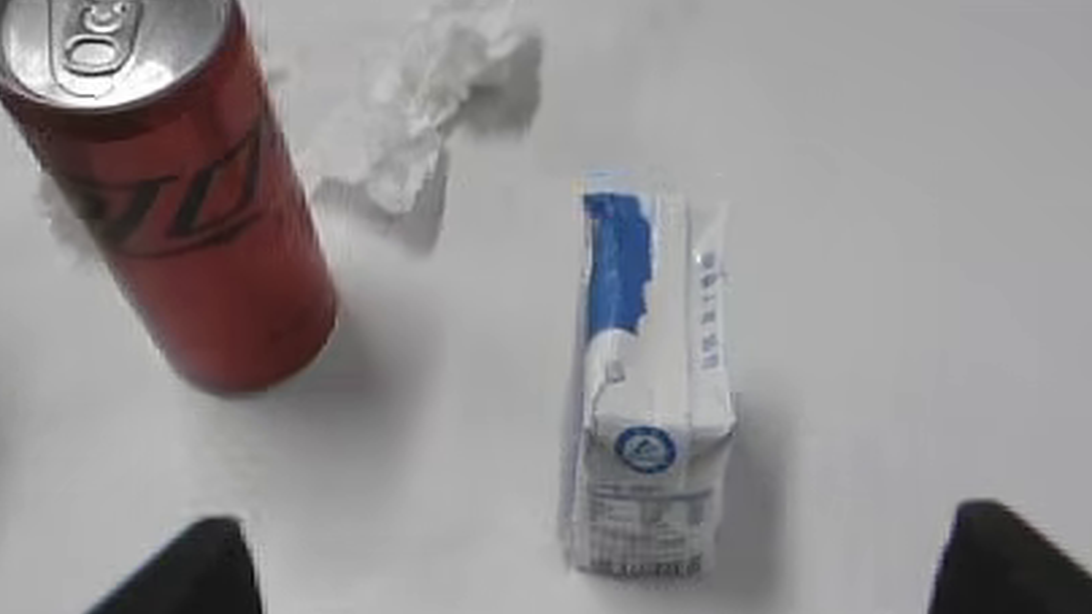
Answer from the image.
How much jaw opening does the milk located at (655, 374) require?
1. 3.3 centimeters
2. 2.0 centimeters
1. 3.3 centimeters
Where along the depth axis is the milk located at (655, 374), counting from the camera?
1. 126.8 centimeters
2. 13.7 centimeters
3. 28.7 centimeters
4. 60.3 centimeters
3. 28.7 centimeters
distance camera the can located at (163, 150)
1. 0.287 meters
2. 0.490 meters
1. 0.287 meters
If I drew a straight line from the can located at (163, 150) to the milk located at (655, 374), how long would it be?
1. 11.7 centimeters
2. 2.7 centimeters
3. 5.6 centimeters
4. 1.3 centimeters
1. 11.7 centimeters
